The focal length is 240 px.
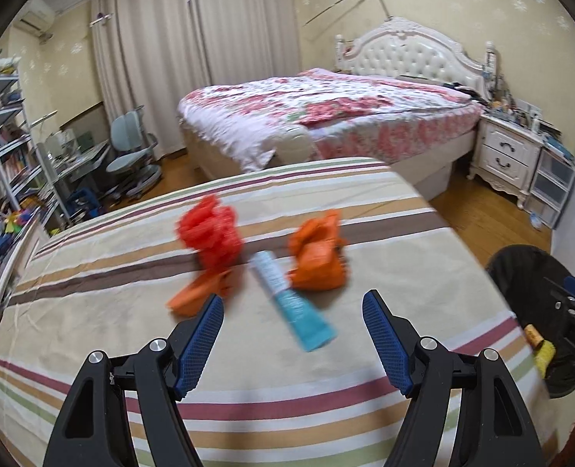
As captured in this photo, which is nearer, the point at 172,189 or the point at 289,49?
the point at 172,189

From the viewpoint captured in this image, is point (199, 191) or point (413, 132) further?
point (413, 132)

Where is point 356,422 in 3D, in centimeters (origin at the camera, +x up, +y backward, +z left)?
(-11.1, -10.2, -4.0)

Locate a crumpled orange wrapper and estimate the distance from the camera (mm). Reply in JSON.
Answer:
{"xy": [320, 255], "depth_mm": 169}

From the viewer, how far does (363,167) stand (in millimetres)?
345

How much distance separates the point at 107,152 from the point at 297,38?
274.1 cm

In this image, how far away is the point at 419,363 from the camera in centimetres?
6.3

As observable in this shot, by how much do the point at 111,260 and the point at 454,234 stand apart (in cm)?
41.7

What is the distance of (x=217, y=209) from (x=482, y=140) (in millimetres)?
1900

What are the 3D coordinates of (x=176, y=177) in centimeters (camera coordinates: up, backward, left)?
(54.9, -207.9, 108.1)

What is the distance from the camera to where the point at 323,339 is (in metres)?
0.149

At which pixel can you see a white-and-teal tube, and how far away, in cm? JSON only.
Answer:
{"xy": [307, 319], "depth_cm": 15.9}

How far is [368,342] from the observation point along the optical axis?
0.143m

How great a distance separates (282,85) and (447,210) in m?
1.516

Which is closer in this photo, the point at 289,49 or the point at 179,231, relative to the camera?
the point at 179,231

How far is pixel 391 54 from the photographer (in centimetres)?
172.7

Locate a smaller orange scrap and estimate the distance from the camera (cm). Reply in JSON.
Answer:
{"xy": [193, 294], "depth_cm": 17.0}

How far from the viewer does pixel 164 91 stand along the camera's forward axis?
2.018 m

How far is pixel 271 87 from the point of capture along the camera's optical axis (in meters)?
1.597

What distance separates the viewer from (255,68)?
7.915ft

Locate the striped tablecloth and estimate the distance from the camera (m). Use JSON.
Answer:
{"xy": [251, 386], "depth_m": 0.129}

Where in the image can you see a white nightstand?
(509, 155)

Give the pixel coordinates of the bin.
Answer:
(521, 279)
